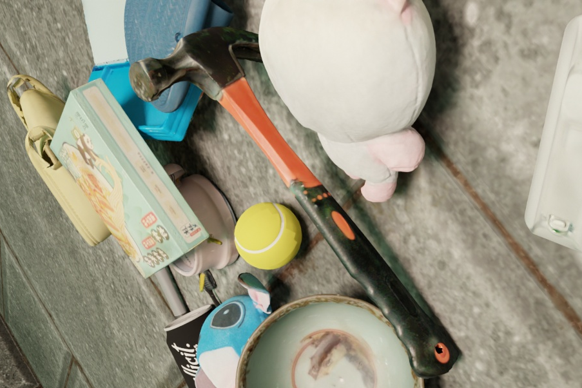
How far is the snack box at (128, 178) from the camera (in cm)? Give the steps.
Edge pixels: (69, 92), (183, 255)
True span parallel to the image plane: about 21.5 cm
Apparent span = sqrt((183 - 69)^2 + (255 - 92)^2) = 199 px
Focal length: about 590 px
Depth = focal length * true span / apparent span = 590 * 21.5 / 199 = 63.7 cm
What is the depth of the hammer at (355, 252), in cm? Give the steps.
Edge pixels: (150, 57), (455, 363)
True span parallel to the image plane: about 34.3 cm
Apparent span = sqrt((455 - 150)^2 + (363 - 57)^2) = 432 px
Depth = focal length * true span / apparent span = 590 * 34.3 / 432 = 46.8 cm
